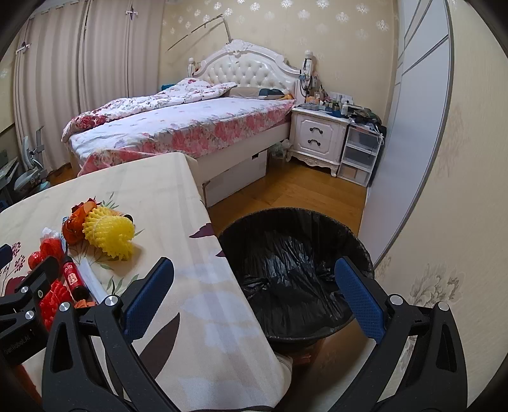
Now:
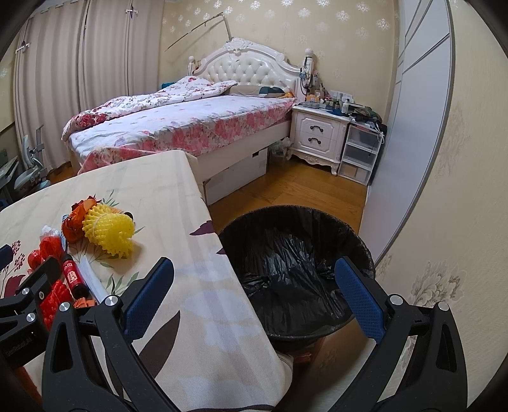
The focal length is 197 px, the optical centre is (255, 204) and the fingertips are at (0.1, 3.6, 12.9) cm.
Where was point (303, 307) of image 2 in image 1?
[303, 309]
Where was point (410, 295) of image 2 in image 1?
[409, 296]
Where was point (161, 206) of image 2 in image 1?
[161, 208]
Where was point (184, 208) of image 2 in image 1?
[184, 210]
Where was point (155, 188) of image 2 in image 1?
[155, 190]
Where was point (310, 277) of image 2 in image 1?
[310, 279]
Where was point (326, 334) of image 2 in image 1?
[326, 335]
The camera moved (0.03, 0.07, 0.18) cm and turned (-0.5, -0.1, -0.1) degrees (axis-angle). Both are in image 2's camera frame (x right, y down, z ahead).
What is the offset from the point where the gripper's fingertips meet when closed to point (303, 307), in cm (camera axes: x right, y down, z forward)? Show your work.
Match in image 1: (303, 309)
Lens distortion: too large to triangulate
Estimated depth: about 25.4 cm
Right of the camera: about 7.2 cm
Down from the camera: about 15.2 cm
From the fingertips = (right, down, depth) - fingertips = (7.2, 15.2, 25.4) - (0.1, 3.6, 12.9) = (7.1, 11.6, 12.5) cm
Between the fingers? no
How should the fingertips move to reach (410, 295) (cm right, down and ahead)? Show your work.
Match in image 1: (409, 296)
Lens distortion: too large to triangulate
Estimated depth: about 20.1 cm
Right of the camera: about 23.4 cm
Down from the camera: about 13.7 cm
From the fingertips = (right, down, depth) - fingertips = (23.4, 13.7, 20.1) - (0.1, 3.6, 12.9) = (23.3, 10.1, 7.2) cm
Between the fingers? no
